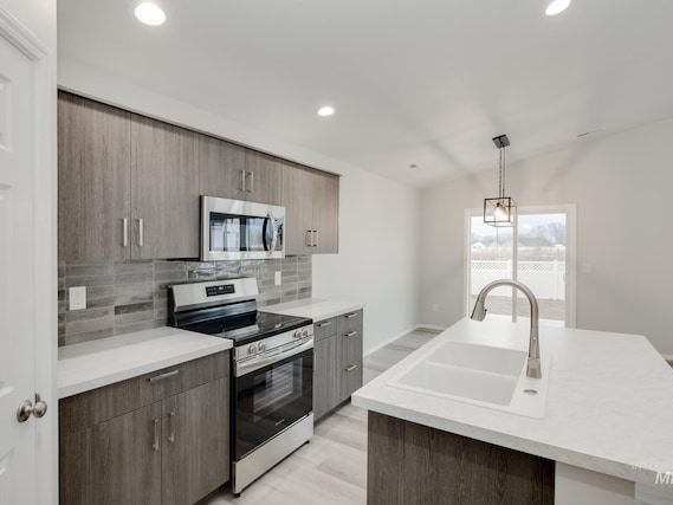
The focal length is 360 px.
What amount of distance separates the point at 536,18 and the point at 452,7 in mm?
592

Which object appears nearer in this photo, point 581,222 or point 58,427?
point 58,427

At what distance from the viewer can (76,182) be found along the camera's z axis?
168 centimetres

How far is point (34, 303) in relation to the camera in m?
1.18

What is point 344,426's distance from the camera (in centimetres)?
298

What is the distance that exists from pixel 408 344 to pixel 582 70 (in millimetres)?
3825

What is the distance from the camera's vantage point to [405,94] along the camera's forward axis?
2.72 metres

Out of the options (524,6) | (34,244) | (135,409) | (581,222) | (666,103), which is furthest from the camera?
(581,222)

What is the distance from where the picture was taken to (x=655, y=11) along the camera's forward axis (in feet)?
7.46

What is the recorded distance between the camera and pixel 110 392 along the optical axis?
156 centimetres

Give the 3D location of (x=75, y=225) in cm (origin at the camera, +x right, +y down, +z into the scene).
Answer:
(-120, -12, 168)

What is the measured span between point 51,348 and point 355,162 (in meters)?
3.50

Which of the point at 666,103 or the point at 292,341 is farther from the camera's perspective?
the point at 666,103

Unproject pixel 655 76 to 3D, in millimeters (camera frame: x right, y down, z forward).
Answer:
(2883, -1589, 3247)

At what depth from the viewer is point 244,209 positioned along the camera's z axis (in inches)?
98.0

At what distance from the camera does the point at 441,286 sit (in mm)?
6166

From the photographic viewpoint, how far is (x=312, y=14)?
178cm

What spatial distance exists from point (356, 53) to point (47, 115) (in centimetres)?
158

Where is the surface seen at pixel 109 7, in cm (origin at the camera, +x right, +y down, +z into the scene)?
(-95, -102, 153)

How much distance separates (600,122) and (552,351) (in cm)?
377

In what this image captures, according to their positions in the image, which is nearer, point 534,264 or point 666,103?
point 666,103

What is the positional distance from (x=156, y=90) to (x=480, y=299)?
2135mm

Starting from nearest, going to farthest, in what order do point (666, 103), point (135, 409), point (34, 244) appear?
point (34, 244) < point (135, 409) < point (666, 103)
